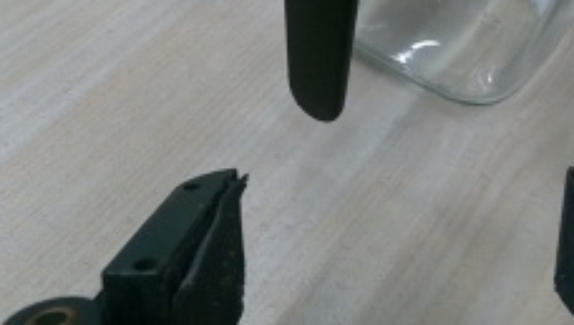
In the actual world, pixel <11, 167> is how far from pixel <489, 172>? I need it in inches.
5.2 inches
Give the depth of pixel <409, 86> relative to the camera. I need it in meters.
0.163 meters
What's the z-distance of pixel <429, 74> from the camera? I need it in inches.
6.5 inches
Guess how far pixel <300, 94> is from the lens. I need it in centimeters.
13.7 centimeters
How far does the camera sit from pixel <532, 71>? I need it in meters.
0.161 meters
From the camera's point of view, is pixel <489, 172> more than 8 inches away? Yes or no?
No
